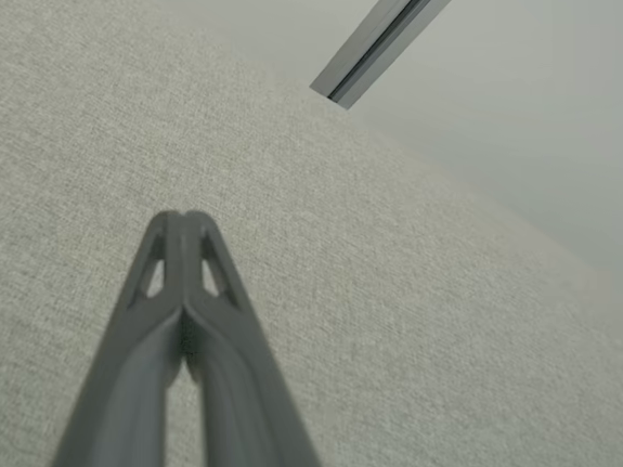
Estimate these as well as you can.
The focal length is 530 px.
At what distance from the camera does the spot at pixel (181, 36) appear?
12.8 inches.
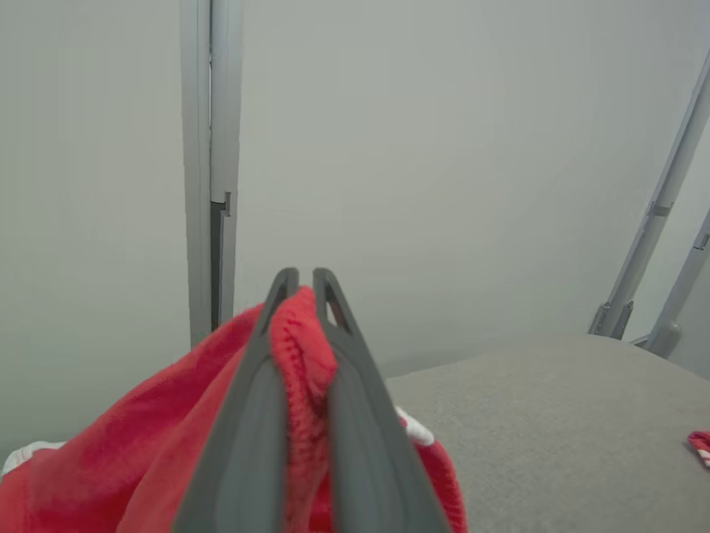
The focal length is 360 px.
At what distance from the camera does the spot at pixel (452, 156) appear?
24.1 inches.
